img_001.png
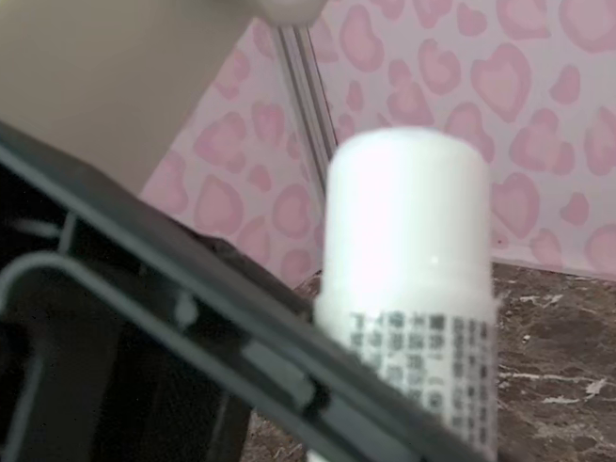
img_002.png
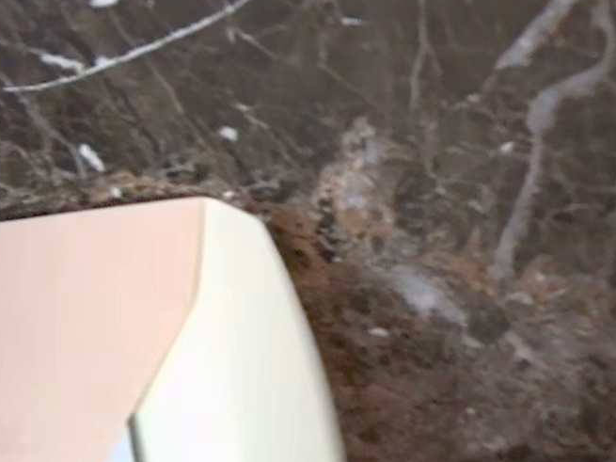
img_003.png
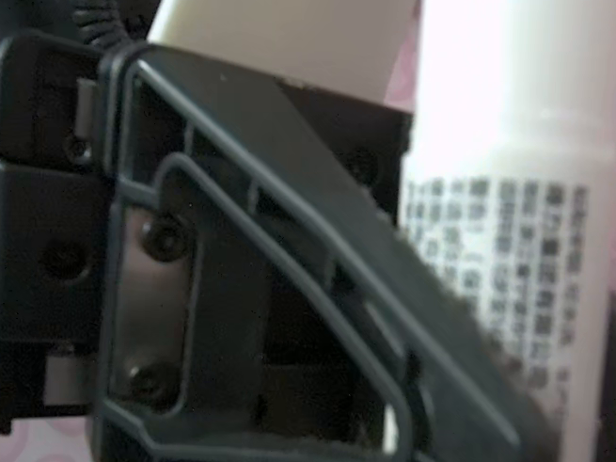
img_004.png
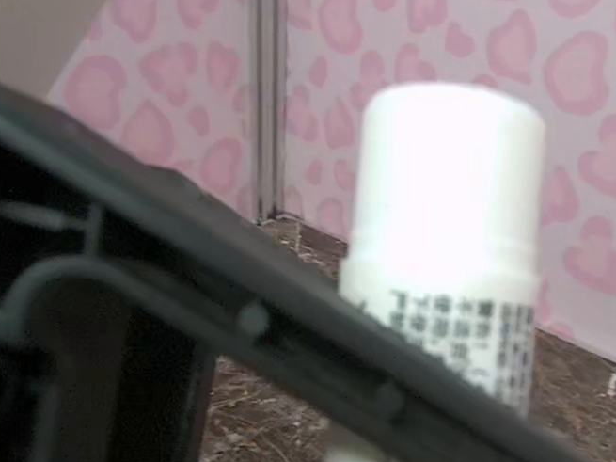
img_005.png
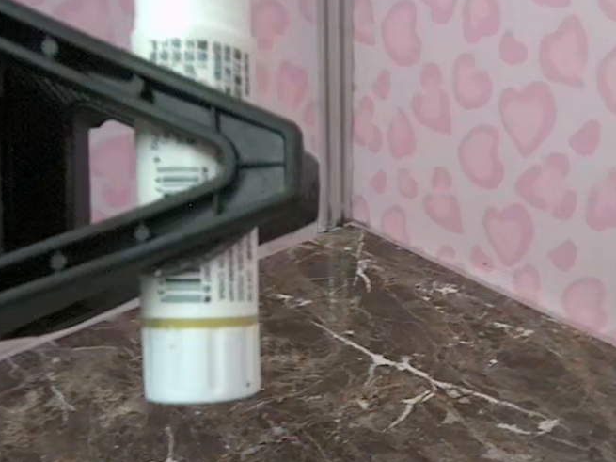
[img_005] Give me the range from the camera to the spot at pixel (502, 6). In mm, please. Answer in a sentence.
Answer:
Relative to the camera, the spot at pixel (502, 6) sits at a depth of 696 mm.
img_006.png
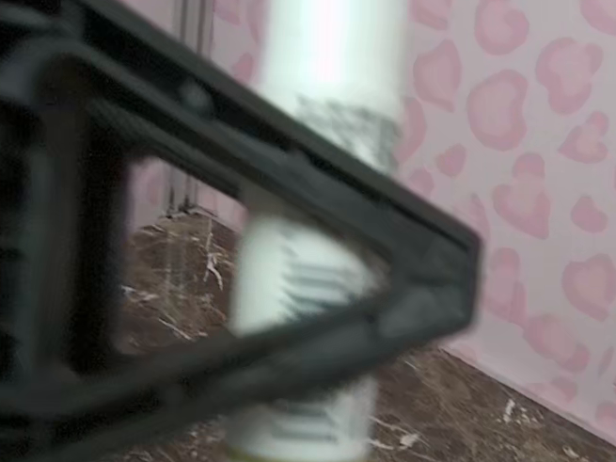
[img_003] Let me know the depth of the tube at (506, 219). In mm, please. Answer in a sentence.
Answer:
The estimated depth of the tube at (506, 219) from the camera is 63 mm.
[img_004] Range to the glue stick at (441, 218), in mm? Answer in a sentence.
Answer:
The picture puts the glue stick at (441, 218) at a depth of 72 mm.
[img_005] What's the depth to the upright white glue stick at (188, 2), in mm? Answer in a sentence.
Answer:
The upright white glue stick at (188, 2) is at a depth of 137 mm.
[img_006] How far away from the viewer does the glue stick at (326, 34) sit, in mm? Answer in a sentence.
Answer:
Looking through the camera, the glue stick at (326, 34) is about 102 mm away.
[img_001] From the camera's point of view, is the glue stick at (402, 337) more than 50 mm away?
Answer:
Yes
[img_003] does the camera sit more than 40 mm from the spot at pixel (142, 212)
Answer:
Yes
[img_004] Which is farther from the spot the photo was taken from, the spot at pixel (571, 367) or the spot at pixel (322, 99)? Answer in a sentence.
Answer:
Comparing how far the spot at pixel (571, 367) and the spot at pixel (322, 99) are from the camera, the farther is the spot at pixel (322, 99).
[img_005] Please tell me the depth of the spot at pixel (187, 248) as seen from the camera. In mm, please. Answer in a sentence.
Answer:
From the lens, the spot at pixel (187, 248) is about 127 mm away.
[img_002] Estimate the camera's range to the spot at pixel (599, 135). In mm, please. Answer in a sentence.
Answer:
The spot at pixel (599, 135) is at a depth of 107 mm.
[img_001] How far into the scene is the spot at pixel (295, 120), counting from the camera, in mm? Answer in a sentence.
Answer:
From the lens, the spot at pixel (295, 120) is about 910 mm away.
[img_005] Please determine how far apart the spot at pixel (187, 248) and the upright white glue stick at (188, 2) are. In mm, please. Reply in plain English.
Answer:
Straight-line distance, the spot at pixel (187, 248) to the upright white glue stick at (188, 2): 47 mm.
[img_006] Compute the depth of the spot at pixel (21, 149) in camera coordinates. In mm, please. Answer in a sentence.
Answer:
Looking through the camera, the spot at pixel (21, 149) is about 83 mm away.
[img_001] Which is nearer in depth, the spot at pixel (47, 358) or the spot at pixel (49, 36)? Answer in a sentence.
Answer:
Weighing the spot at pixel (47, 358) against the spot at pixel (49, 36) for camera distance, the nearer is the spot at pixel (47, 358).
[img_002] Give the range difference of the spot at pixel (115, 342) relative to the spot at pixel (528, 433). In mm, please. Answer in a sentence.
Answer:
The spot at pixel (115, 342) sits deeper in the scene than the spot at pixel (528, 433), by 35 mm.
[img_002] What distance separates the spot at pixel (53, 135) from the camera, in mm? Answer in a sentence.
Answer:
The distance from the camera to the spot at pixel (53, 135) is 152 mm.
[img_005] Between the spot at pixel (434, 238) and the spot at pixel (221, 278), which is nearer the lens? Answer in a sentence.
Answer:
Checking the spot at pixel (221, 278) against the spot at pixel (434, 238), the one with less depth is the spot at pixel (221, 278).
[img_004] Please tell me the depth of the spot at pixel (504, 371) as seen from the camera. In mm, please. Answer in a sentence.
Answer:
The spot at pixel (504, 371) sits 70 mm from the camera.
